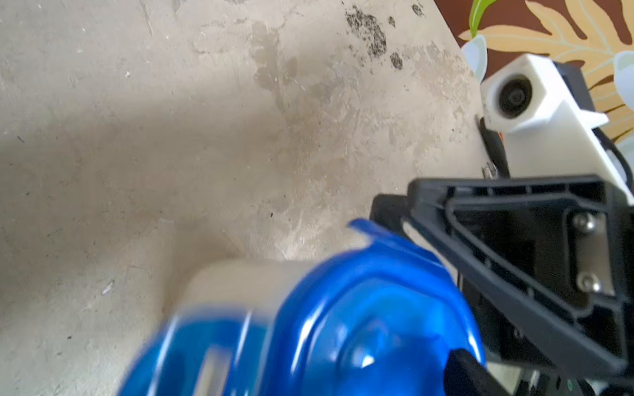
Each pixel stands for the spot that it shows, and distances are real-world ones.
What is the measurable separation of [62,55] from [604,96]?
0.572 metres

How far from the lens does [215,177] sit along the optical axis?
229 millimetres

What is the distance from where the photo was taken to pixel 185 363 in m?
0.092

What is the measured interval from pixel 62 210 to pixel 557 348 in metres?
0.231

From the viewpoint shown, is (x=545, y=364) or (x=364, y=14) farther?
(x=364, y=14)

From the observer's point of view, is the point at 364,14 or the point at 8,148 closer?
the point at 8,148

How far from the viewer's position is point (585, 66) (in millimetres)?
421

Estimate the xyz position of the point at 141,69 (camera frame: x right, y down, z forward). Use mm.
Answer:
(-115, -80, 217)

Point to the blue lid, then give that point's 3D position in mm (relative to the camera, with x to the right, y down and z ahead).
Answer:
[334, 350], at (4, 34, 81)

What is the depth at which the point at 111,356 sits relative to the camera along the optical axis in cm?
18.1

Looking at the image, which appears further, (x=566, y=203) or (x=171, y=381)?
(x=566, y=203)

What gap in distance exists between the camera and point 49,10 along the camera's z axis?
0.643ft

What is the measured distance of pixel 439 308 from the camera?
0.102 metres

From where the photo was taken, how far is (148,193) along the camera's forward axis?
0.674 ft

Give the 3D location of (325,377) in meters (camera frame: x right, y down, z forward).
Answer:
(0.002, 0.039, 0.080)

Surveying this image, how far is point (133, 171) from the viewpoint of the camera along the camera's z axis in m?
0.203

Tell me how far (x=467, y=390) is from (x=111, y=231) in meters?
0.189

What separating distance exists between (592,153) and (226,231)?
205mm
